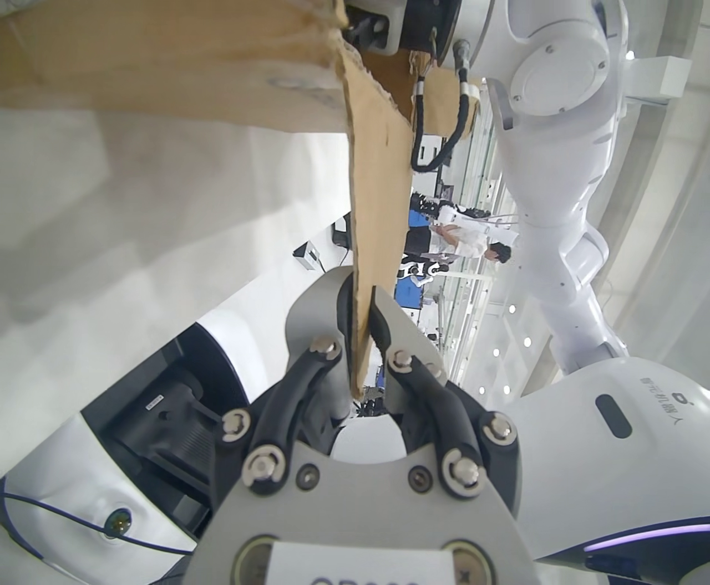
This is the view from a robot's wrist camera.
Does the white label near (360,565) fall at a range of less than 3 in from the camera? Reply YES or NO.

YES

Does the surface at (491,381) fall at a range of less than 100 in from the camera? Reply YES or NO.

NO

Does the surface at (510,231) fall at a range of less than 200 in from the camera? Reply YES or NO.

YES

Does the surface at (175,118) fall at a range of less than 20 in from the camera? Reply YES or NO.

YES

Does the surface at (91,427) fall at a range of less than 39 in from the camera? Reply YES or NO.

YES

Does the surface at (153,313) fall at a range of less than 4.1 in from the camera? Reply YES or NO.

NO

